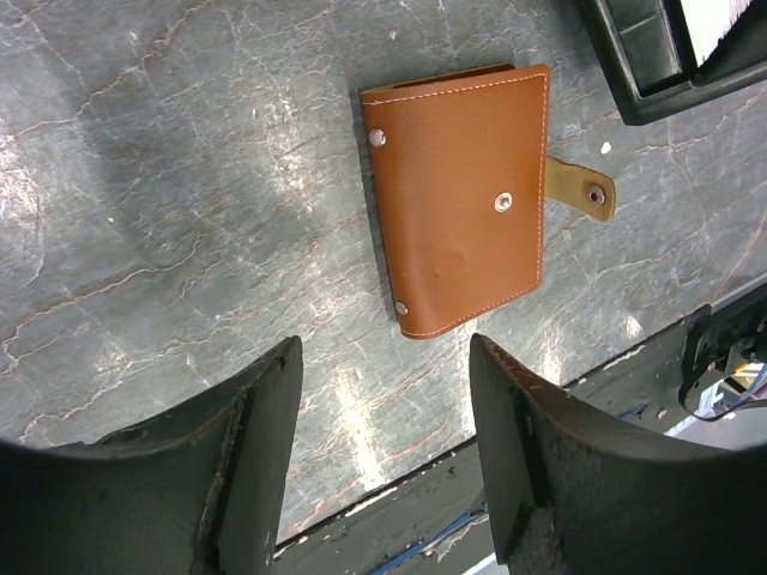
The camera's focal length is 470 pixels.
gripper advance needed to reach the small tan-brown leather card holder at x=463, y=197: 7.1 cm
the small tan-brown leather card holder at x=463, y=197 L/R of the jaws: right
